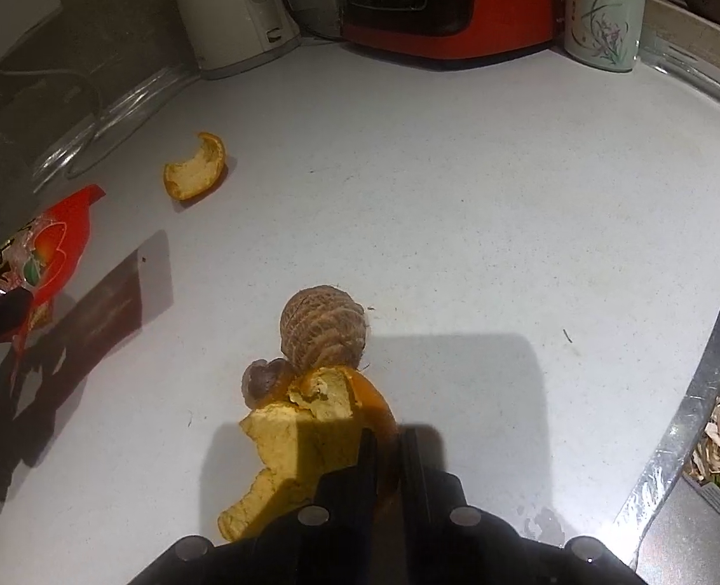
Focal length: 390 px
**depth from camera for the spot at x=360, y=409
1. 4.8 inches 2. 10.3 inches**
1

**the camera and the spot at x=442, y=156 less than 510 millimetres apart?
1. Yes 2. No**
1

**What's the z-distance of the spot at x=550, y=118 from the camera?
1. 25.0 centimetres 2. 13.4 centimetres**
1

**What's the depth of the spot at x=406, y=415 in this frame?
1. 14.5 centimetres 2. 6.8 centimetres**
1

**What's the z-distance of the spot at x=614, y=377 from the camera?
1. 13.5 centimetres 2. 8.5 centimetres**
1

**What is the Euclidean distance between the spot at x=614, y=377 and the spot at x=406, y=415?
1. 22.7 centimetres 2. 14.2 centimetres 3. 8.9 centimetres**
3

